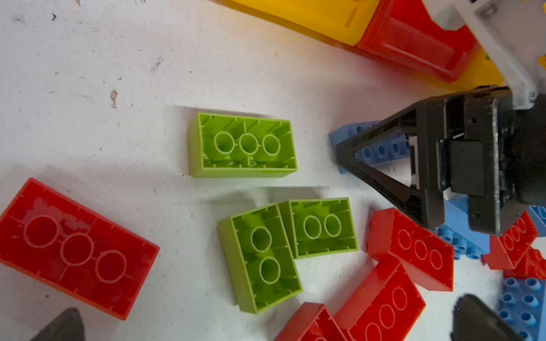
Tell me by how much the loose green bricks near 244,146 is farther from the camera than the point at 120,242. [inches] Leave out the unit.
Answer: 2.1
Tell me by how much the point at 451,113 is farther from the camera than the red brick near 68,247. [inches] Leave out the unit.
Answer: 1.7
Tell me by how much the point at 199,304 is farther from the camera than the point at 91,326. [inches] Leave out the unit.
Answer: 1.1
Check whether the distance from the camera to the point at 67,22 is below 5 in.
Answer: No.
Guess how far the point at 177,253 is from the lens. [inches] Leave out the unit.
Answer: 7.1
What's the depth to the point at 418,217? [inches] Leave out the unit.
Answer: 7.9
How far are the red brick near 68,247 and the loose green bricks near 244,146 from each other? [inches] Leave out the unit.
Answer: 4.2
